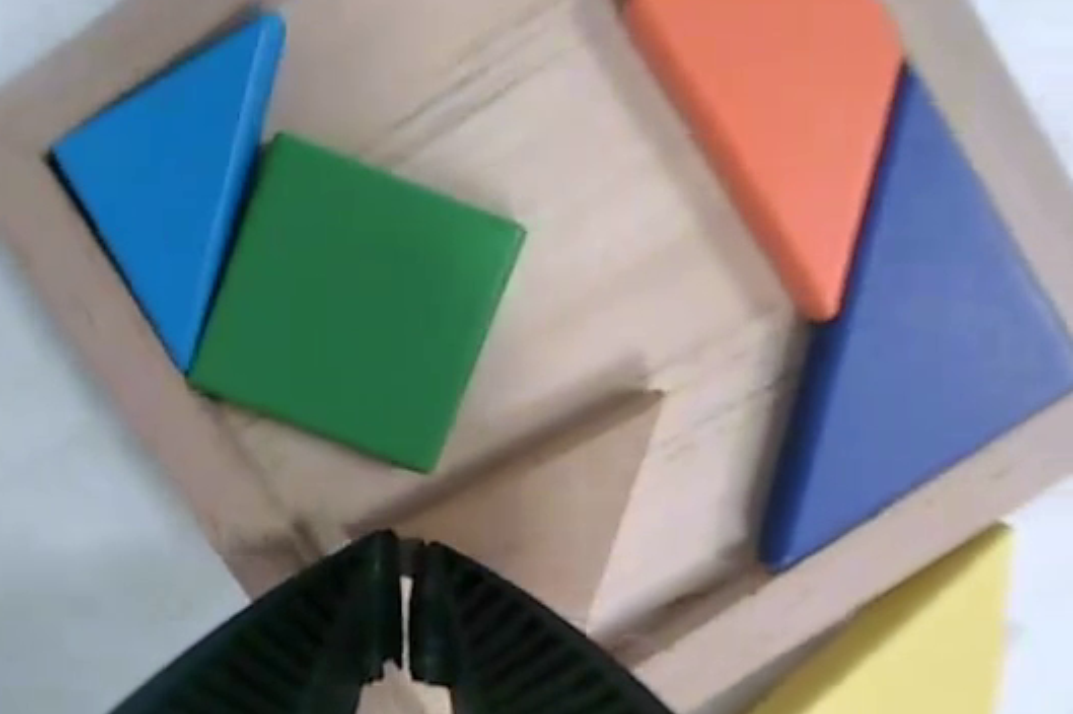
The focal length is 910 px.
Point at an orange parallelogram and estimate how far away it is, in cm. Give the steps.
Position in the image: (769, 110)
Edges: (704, 148), (897, 28)
Apparent size = sqrt((897 - 704)^2 + (148 - 28)^2) = 227 px
Actual size ≈ 2.8 cm
Depth = focal length * actual size / apparent size = 910 * 2.8 / 227 = 11.2 cm
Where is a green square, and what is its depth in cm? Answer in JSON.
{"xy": [358, 299], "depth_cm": 12.1}
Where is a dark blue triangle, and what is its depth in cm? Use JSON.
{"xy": [932, 345], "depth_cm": 12.5}
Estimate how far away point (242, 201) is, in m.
0.12
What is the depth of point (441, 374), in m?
0.12
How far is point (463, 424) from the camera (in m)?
0.13
